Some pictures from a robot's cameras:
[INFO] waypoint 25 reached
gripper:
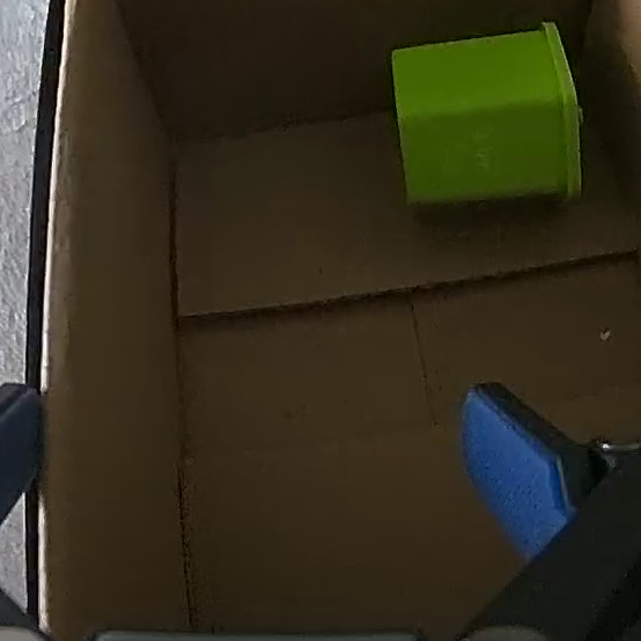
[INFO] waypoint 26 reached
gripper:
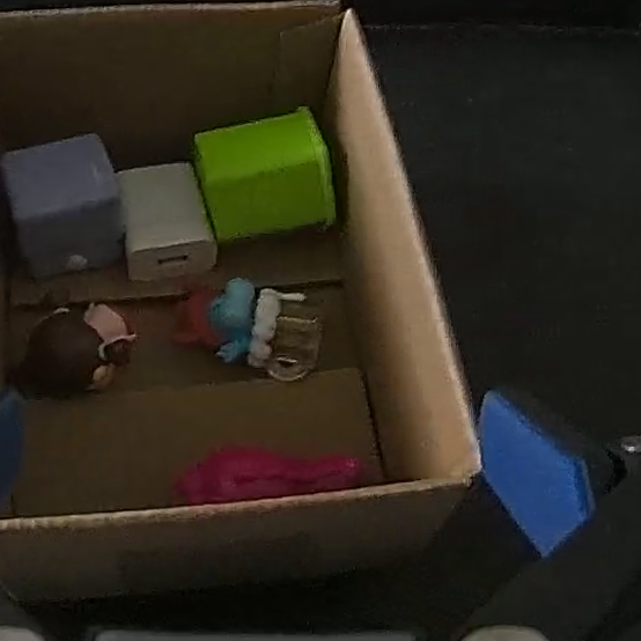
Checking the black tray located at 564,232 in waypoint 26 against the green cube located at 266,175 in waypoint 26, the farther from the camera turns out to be the black tray.
